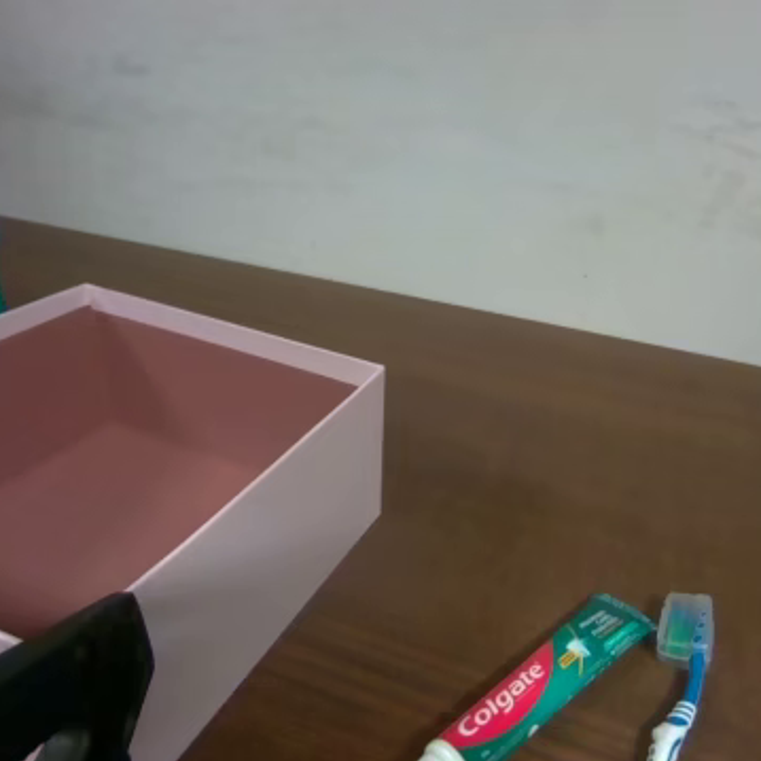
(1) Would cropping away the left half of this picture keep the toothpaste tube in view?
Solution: Yes.
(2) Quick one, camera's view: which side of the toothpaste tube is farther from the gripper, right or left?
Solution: Right.
